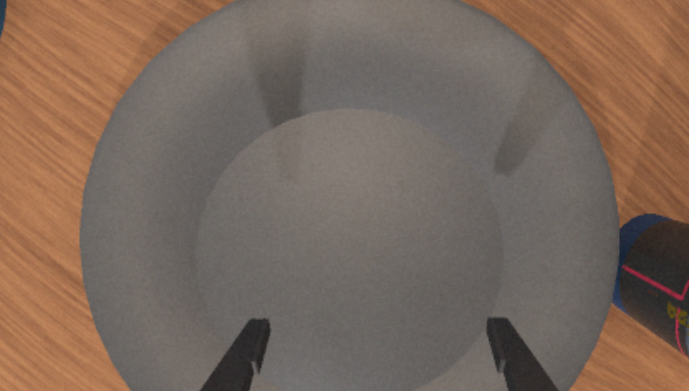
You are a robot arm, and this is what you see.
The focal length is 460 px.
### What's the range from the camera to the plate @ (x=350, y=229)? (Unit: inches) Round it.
7 in

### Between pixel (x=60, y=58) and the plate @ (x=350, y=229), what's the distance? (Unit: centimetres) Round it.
14 cm

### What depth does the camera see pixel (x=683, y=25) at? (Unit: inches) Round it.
6 in

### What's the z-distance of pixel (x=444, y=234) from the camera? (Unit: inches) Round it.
7 in

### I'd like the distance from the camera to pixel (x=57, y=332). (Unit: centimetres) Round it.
18 cm

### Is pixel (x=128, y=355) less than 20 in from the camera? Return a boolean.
True

